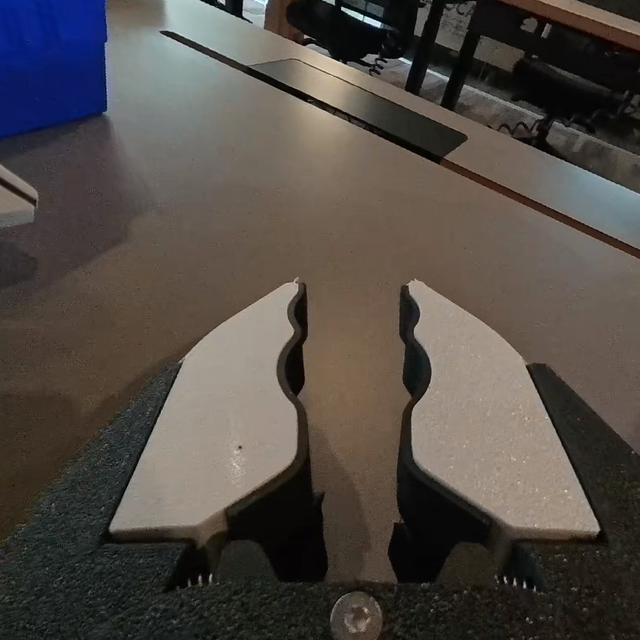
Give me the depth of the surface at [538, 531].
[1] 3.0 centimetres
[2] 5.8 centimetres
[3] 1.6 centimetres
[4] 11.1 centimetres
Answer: 2
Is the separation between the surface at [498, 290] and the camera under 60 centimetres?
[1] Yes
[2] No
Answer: 1
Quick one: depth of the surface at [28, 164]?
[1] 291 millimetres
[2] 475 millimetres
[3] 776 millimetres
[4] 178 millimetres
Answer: 1
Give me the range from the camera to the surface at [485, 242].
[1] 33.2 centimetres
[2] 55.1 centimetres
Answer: 1
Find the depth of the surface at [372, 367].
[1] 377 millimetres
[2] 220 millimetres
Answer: 2
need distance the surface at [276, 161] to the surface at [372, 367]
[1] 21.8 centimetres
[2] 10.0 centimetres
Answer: 1
